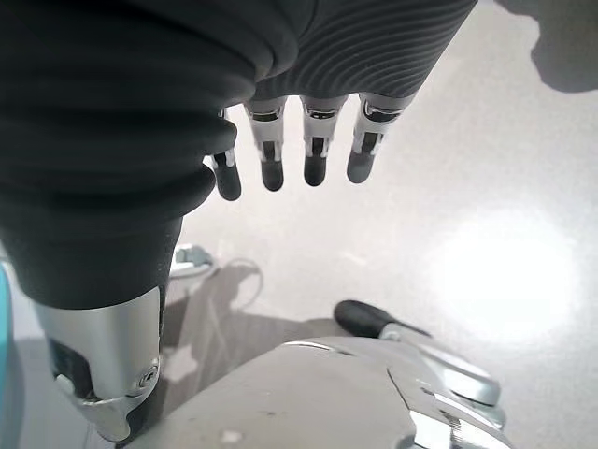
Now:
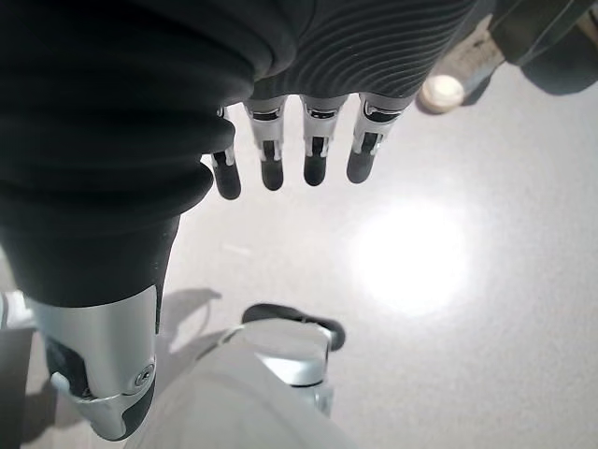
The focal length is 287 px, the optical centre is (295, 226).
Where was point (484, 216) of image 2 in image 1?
out of view
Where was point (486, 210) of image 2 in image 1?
out of view
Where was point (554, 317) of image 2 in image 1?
out of view
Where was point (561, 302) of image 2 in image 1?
out of view
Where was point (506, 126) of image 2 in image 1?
out of view
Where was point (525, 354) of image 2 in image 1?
out of view
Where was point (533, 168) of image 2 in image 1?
out of view
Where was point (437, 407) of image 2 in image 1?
out of view
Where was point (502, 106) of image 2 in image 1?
out of view
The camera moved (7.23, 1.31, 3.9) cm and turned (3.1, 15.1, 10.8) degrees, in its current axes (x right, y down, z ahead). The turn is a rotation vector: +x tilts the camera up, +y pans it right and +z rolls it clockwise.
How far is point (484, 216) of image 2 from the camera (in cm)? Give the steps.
Same point in image 1: out of view, so can't triangulate
Estimated depth ≈ 54.1 cm
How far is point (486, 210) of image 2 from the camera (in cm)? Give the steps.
Same point in image 1: out of view, so can't triangulate
Estimated depth ≈ 54.3 cm
